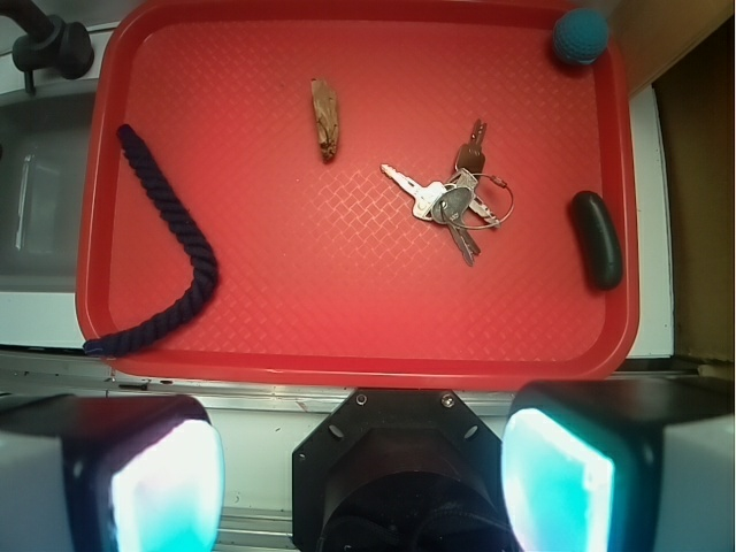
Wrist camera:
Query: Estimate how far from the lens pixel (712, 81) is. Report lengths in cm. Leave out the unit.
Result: 22.7
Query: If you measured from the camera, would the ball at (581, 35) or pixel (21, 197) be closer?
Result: ball at (581, 35)
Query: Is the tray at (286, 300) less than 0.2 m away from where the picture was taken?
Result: no
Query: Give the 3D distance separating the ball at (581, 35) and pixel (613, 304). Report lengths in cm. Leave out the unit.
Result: 20.0
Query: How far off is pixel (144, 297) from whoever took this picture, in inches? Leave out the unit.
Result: 11.3
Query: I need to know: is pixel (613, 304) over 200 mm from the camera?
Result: yes
